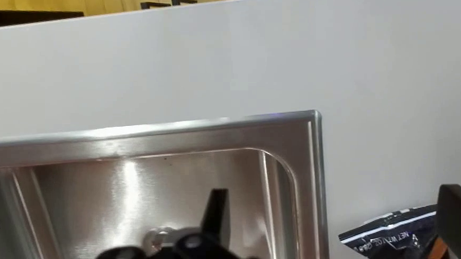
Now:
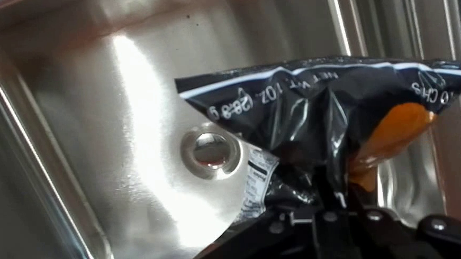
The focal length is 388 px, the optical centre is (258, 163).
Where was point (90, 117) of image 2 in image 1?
[78, 205]
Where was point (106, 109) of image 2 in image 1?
[92, 202]
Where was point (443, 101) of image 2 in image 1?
moved
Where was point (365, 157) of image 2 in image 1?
moved
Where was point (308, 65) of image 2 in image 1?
moved
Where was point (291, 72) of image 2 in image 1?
moved
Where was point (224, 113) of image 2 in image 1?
moved
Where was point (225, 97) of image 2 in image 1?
moved
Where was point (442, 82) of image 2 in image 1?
moved
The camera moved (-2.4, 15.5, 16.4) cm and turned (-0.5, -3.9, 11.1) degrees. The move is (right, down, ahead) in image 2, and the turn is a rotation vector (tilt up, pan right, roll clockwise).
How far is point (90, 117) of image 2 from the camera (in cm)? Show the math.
Match in image 1: (78, 205)
Lens distortion: small
Without the rotation = (78, 205) rotated by (0.5, 3.9, -11.1) degrees = (120, 231)
Shift in y = 231 - 117 = 114 px
Pixels from centre = 231 - 163 = 68 px
Depth = (focal length * move down - pixels from centre * move ahead) / shift = (388 * 15.5 - 68 * 16.4) / 114 = (6014 - 1115.2) / 114 = 4898.8 / 114 = 43.0 cm
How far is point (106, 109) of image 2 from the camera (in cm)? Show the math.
Match in image 1: (92, 202)
Lens distortion: small
Without the rotation = (92, 202) rotated by (0.5, 3.9, -11.1) degrees = (132, 226)
Shift in y = 226 - 109 = 117 px
Pixels from centre = 226 - 163 = 63 px
Depth = (focal length * move down - pixels from centre * move ahead) / shift = (388 * 15.5 - 63 * 16.4) / 117 = (6014 - 1033.2) / 117 = 4980.8 / 117 = 42.6 cm
